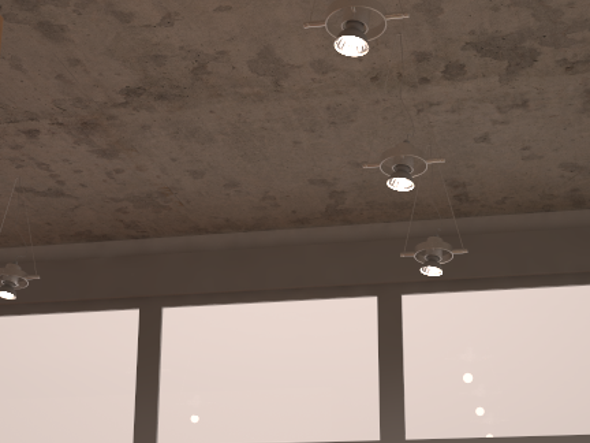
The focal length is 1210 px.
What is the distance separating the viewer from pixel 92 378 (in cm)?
507

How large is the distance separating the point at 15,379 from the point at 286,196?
1.45 meters

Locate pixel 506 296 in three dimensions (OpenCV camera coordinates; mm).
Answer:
(841, 297, 4816)

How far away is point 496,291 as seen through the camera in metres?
4.83

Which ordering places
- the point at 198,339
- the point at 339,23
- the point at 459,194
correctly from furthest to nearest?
the point at 198,339 → the point at 459,194 → the point at 339,23

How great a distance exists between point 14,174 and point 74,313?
0.87m

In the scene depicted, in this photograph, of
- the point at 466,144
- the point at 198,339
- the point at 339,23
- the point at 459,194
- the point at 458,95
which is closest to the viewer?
the point at 339,23

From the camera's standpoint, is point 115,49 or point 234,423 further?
point 234,423

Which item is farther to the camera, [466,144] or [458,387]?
[458,387]

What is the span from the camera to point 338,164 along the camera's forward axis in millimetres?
4433

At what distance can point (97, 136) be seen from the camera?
419 centimetres

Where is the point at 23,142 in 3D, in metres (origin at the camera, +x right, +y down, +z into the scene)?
(-0.96, -0.28, 4.25)

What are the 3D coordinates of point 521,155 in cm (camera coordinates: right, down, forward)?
(81, -24, 434)

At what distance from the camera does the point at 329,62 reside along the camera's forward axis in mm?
3664

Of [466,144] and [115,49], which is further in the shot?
[466,144]

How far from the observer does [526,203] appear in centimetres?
480

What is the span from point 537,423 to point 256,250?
1342 millimetres

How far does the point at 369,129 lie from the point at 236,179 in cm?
67

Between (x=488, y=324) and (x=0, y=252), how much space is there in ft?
7.14

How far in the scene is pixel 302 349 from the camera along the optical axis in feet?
16.1

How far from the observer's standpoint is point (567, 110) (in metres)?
3.98

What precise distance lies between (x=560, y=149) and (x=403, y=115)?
2.12ft

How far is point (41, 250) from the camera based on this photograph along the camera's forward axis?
5.32 meters
